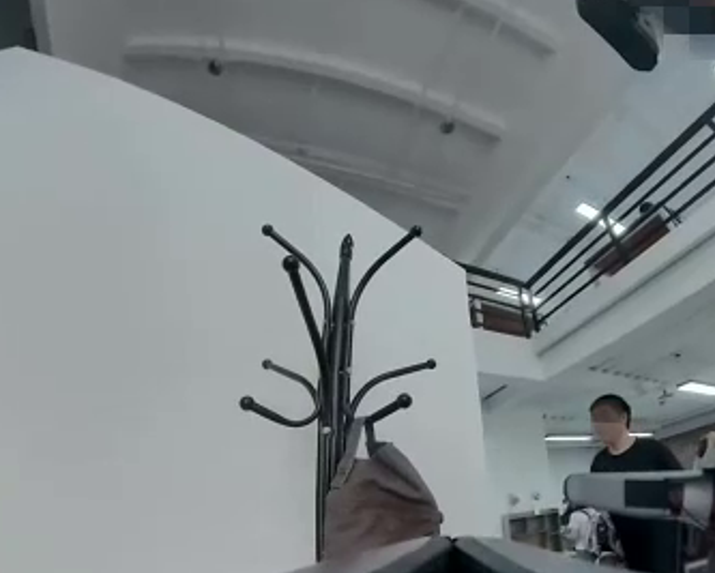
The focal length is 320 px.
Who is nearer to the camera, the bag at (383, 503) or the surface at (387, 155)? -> The bag at (383, 503)
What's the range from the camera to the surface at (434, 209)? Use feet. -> 17.6 ft
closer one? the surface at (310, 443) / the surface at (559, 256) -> The surface at (310, 443)
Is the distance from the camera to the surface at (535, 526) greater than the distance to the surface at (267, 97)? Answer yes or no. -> No
